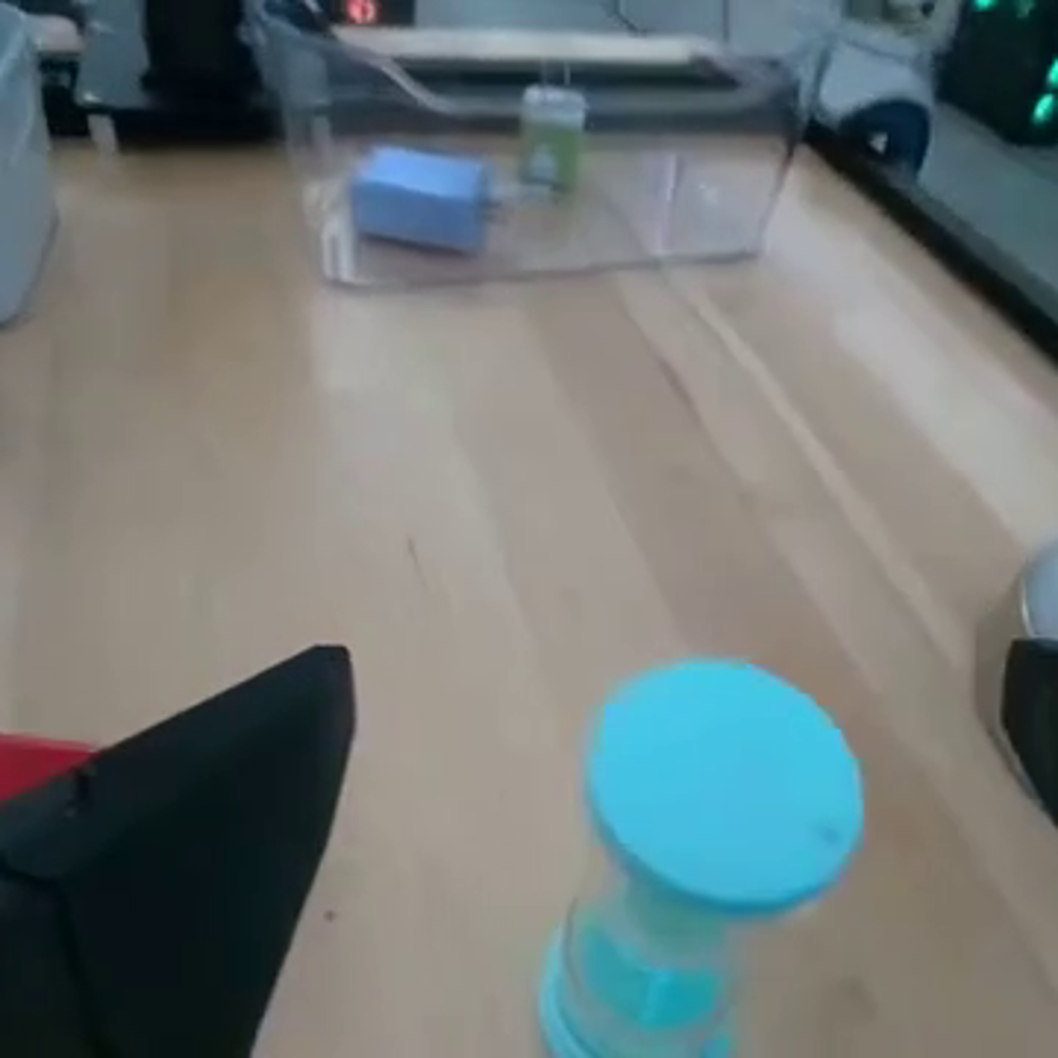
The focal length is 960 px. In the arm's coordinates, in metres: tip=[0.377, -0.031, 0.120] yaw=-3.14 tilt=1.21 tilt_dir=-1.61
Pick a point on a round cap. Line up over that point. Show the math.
Round cap: pixel (727, 806)
Spot straight below the gripper: (642, 875)
Offset right in the picture ≈ 0.013 m
Offset up in the picture ≈ 0.011 m
Picture right, in the arm's axes = (cos(yaw), sin(yaw)) = (cos(-3.14), sin(-3.14)) = (-1.000, -0.002)
Picture up, in the arm's axes = (-sin(yaw), cos(yaw)) = (0.002, -1.000)
Move = offset right × picture right + offset up × picture up = 0.013 × (-1.000, -0.002) + 0.011 × (0.002, -1.000) = (-0.013, -0.011) m
New position = tip + move = (0.377, -0.031) + (-0.013, -0.011) = (0.364, -0.042) m
Distance to move = √((-0.013)² + (-0.011)²) = 0.017 m
Lined up already (within 0.02 m)? 0.017 < 0.02, so yes
